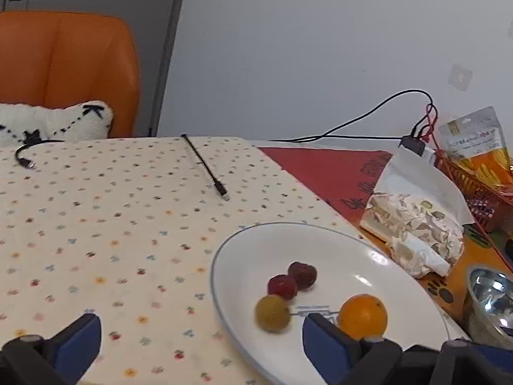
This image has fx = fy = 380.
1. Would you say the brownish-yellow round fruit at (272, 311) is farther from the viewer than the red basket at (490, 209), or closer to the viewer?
closer
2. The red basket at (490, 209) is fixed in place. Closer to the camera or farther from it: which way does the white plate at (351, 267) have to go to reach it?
farther
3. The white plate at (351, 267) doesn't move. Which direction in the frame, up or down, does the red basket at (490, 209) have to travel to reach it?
down
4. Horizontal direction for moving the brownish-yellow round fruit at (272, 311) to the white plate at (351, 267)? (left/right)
right
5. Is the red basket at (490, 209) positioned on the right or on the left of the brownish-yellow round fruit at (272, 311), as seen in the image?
right
